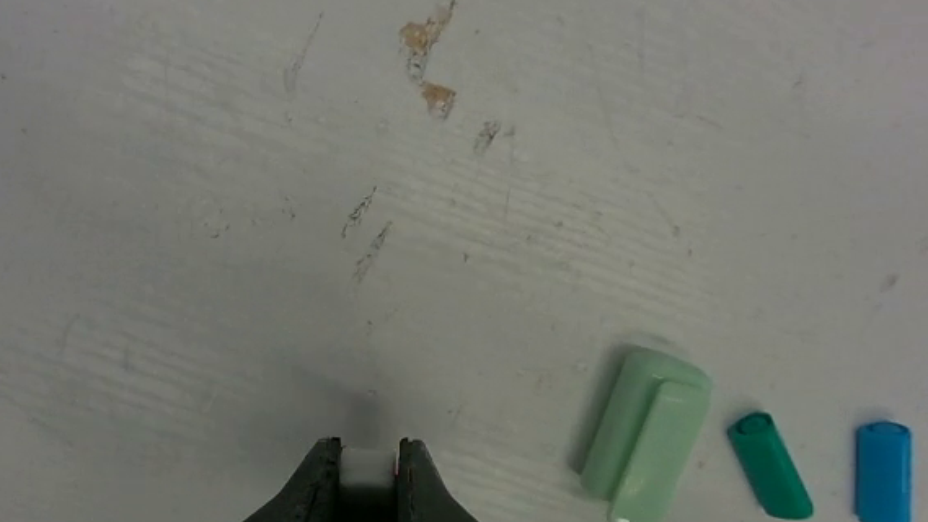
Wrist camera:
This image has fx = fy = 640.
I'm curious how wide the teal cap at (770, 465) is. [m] 0.013 metres
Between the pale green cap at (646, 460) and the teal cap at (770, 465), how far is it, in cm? 4.1 centimetres
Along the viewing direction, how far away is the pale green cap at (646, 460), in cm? 16.1 centimetres
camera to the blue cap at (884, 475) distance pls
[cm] 17.9 centimetres
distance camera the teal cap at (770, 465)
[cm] 17.3 centimetres
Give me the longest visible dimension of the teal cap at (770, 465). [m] 0.033 metres
